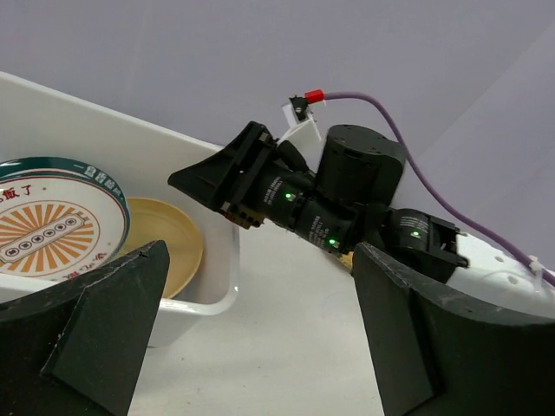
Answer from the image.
- the depth at the yellow-orange plate near [157, 220]?
- 517 millimeters.
- How far to the side of the end effector does the yellow-orange plate near [157, 220] lie?
- 169 millimeters to the left.
